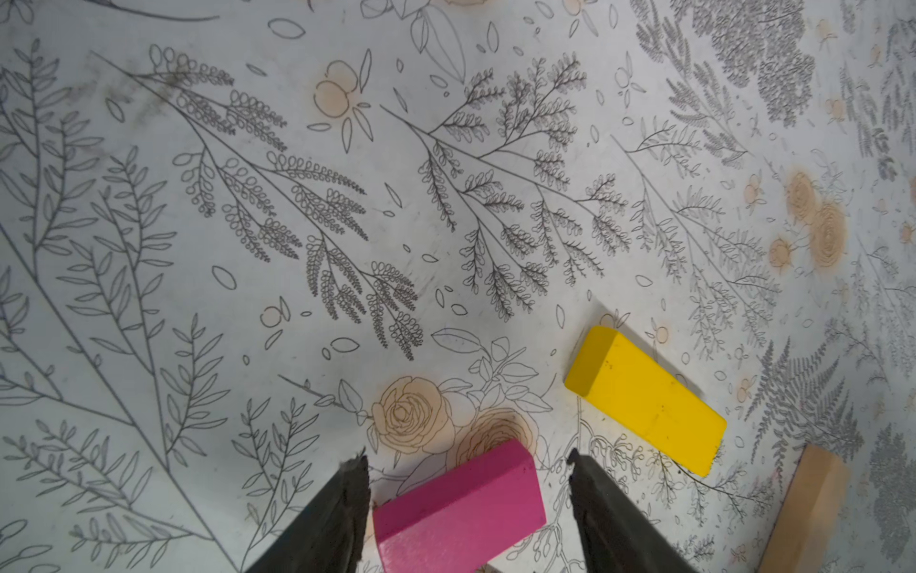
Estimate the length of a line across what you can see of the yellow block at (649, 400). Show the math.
Physical size ≈ 2.9 cm
Opposite edges: (630, 429), (668, 373)
Size in the image = √((668 − 630)² + (429 − 373)²) = 68 px
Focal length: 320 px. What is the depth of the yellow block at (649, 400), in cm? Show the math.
Distance from the camera = focal length × physical size ÷ size in the image = 320 × 2.9 ÷ 68 = 13.6 cm
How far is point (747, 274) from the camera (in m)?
0.184
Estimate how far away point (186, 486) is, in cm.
9.4
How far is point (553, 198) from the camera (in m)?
0.135
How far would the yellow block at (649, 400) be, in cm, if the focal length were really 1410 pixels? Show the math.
Distance from the camera = focal length × physical size ÷ size in the image = 1410 × 2.9 ÷ 68 = 60.1 cm
